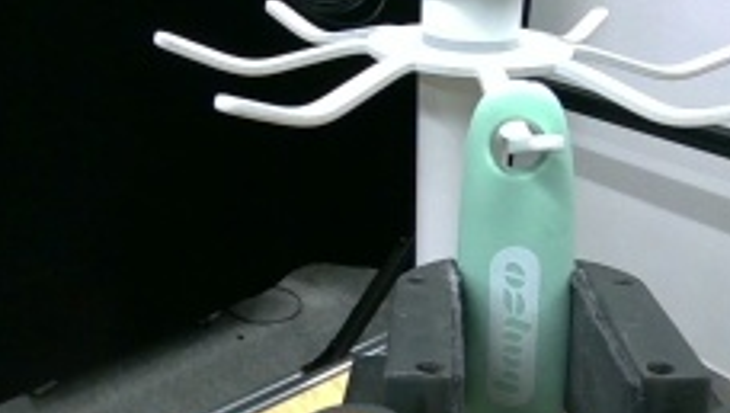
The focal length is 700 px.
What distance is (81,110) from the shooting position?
4.558ft

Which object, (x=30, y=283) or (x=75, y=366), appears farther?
(x=75, y=366)

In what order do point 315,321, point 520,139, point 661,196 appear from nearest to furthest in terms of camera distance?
point 520,139
point 661,196
point 315,321

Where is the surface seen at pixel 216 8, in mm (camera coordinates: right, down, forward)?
(-290, -393, 1486)

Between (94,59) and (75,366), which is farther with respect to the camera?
(75,366)

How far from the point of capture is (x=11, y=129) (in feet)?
4.35

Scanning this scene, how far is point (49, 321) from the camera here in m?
1.49

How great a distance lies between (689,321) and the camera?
150.8cm

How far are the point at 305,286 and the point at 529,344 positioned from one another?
6.481 feet

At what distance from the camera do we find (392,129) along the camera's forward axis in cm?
186.9

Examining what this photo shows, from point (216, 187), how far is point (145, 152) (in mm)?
185

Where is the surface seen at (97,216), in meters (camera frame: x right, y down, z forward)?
(-0.530, 0.024, 1.479)

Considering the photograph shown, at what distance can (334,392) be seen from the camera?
2.228 ft

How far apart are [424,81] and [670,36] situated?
1438mm

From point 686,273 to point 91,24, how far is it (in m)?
1.30

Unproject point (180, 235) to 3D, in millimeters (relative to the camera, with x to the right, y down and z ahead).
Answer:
(-402, 68, 1612)

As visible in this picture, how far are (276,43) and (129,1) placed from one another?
12.70 inches

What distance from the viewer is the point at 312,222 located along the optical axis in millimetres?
1840

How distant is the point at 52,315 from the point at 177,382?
13.16 inches

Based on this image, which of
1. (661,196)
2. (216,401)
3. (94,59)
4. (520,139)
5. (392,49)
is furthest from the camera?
(216,401)

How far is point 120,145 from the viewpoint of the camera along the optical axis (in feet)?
4.78

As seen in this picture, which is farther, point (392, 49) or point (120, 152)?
point (120, 152)

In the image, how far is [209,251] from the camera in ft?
5.50
